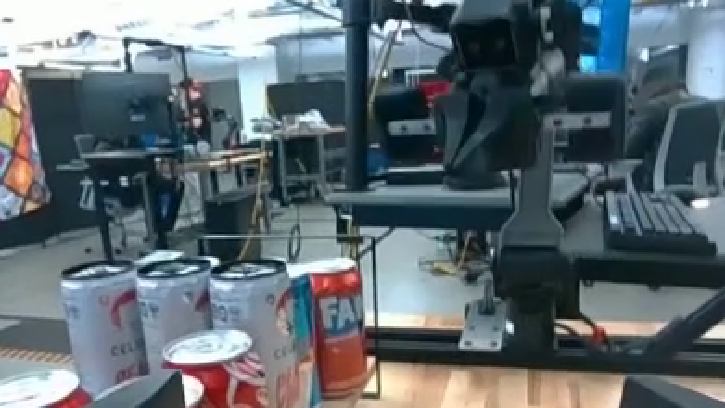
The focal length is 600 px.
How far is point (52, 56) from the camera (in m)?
5.251
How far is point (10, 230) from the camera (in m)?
5.285
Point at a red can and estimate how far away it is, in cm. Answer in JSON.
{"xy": [210, 355], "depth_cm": 35.8}
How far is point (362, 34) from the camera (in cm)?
115.8
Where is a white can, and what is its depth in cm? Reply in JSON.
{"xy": [173, 280], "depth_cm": 41.7}
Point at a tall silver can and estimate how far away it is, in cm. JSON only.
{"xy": [247, 284], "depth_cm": 40.1}
